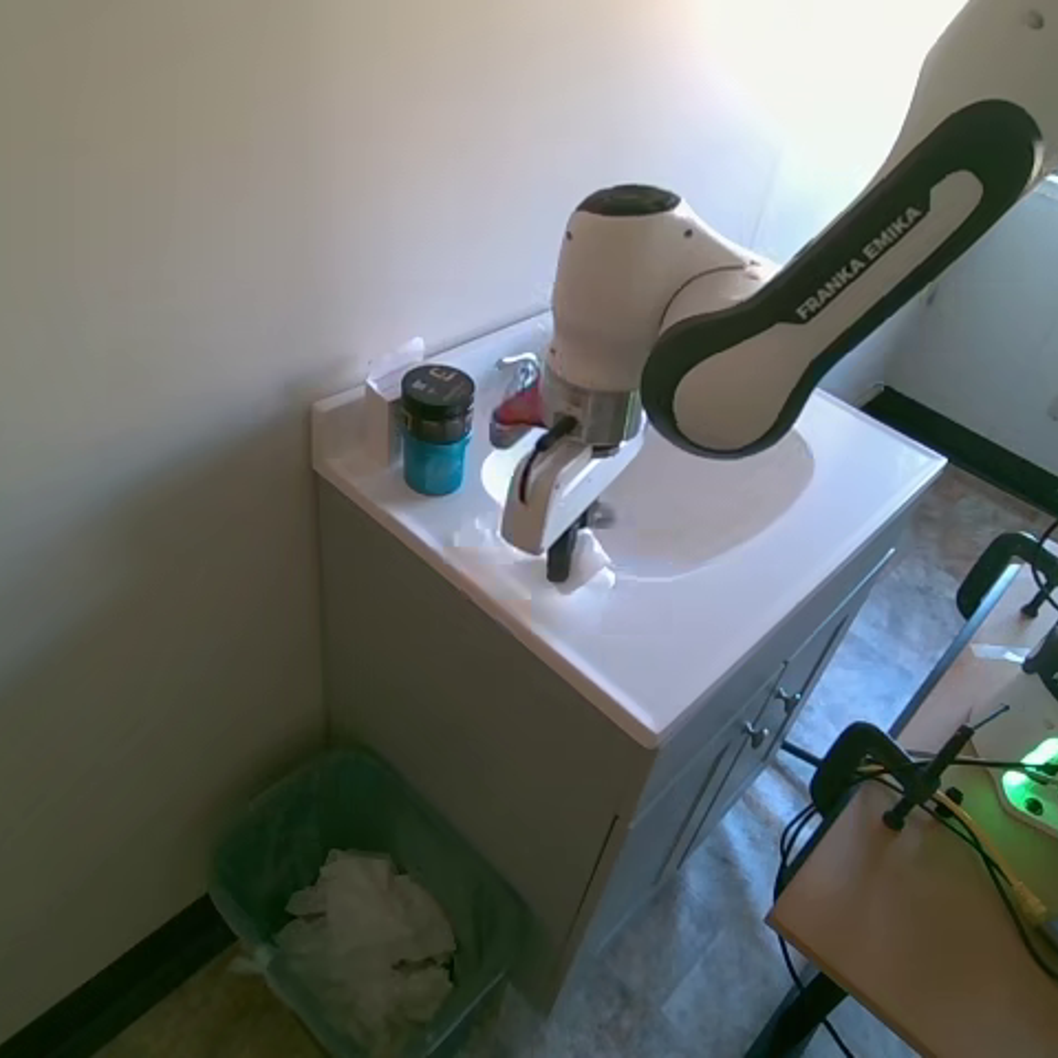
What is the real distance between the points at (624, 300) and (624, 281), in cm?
1.4
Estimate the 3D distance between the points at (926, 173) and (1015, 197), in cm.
5.1
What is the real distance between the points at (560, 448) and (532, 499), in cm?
4.7
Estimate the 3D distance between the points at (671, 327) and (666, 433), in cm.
6.8
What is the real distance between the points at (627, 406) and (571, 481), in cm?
7.3
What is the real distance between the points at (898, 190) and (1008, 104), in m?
0.065
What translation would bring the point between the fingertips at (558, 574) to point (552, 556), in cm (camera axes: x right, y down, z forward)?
-0.7, -1.7, -2.8
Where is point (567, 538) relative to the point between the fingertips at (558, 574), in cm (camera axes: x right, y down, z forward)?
0.6, -3.3, -5.6
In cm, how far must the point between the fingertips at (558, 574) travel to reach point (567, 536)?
6.8
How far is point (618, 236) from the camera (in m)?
0.571
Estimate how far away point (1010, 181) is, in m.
0.458
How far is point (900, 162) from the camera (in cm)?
47.3
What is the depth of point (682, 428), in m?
0.544
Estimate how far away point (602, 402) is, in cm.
63.9
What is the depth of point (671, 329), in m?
0.558
